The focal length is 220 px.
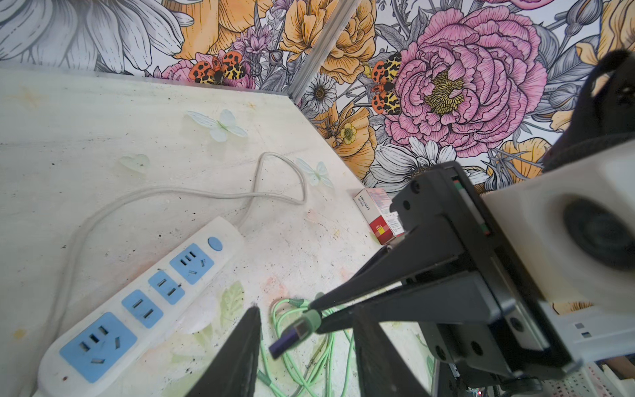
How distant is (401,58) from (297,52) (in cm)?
31.1

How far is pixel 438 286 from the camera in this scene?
0.365 feet

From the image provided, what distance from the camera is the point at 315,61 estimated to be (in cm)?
75.4

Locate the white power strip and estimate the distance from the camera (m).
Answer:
[141, 307], 0.198 m

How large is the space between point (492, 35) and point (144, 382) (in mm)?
824

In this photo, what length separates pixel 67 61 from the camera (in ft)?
1.112

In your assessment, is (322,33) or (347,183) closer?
(347,183)

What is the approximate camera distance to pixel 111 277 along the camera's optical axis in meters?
0.218

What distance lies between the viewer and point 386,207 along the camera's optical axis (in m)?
0.611

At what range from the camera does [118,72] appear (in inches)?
15.70

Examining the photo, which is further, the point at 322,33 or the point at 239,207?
the point at 322,33

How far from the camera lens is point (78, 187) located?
0.243m

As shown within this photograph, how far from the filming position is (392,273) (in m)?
0.118

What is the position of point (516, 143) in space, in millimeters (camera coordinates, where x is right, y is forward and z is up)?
(478, 555, 125)

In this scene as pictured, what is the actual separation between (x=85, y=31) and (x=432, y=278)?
546 millimetres

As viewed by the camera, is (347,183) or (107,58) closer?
(107,58)

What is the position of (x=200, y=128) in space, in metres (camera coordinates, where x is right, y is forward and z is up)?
(-0.220, 0.411, 0.122)

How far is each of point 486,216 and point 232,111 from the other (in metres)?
0.509
